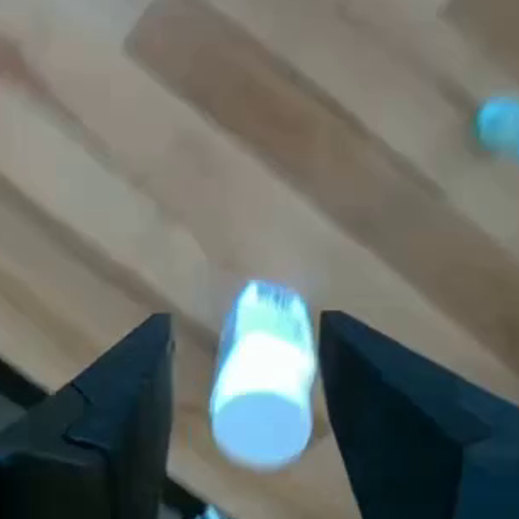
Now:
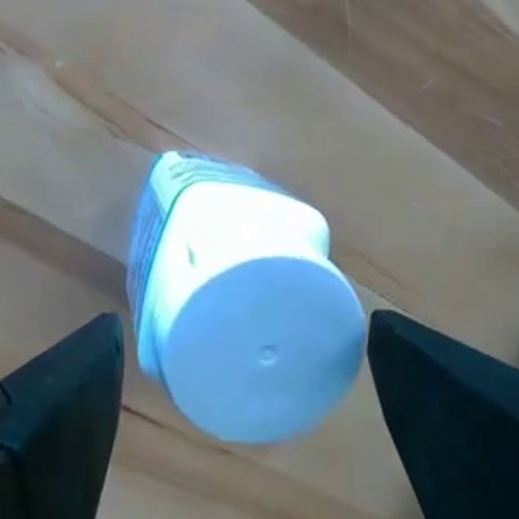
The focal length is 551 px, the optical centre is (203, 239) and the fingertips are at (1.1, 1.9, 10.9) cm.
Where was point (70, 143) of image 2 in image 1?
[197, 270]
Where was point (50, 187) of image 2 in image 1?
[183, 290]
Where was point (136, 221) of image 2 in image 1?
[228, 318]
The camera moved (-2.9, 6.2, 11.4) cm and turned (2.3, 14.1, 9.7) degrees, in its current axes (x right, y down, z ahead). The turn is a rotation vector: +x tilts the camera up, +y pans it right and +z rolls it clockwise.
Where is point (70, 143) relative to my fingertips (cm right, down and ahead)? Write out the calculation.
Same point in image 1: (197, 270)
Lens distortion: small
Corrected for the turn = (197, 270) rotated by (-2.3, -14.1, -9.7) degrees = (66, 306)
Shift in y = 306 − 143 = 163 px
Pixels from centre = 306 − 239 = 67 px
Depth = (focal length × move down − pixels from centre × move ahead) / shift = (551 × 6.2 − 67 × 11.4) / 163 = (3416.2 − 763.8) / 163 = 2652.4 / 163 = 16.3 cm
Right of the camera = (x − centre x) × depth / focal length = (70 − 203) × 16.3 / 551 = -3.9 cm
Down from the camera = (y − centre y) × depth / focal length = (143 − 239) × 16.3 / 551 = -2.8 cm
From the fingertips = (right, down, depth) − fingertips = (-3.9, -2.8, 16.3) − (1.1, 1.9, 10.9) = (-5.0, -4.7, 5.4) cm
Would closing now pinch that exact spot? no
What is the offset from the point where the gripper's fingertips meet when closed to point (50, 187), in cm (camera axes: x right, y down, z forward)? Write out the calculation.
Same point in image 1: (183, 290)
Lens distortion: small
Corrected for the turn = (183, 290) rotated by (-2.3, -14.1, -9.7) degrees = (55, 329)
Shift in y = 329 − 187 = 142 px
Pixels from centre = 329 − 239 = 90 px
Depth = (focal length × move down − pixels from centre × move ahead) / shift = (551 × 6.2 − 90 × 11.4) / 142 = (3416.2 − 1026) / 142 = 2390.2 / 142 = 16.8 cm
Right of the camera = (x − centre x) × depth / focal length = (50 − 203) × 16.8 / 551 = -4.7 cm
Down from the camera = (y − centre y) × depth / focal length = (187 − 239) × 16.8 / 551 = -1.6 cm
From the fingertips = (right, down, depth) − fingertips = (-4.7, -1.6, 16.8) − (1.1, 1.9, 10.9) = (-5.8, -3.5, 5.9) cm
Would closing now pinch that exact spot? no
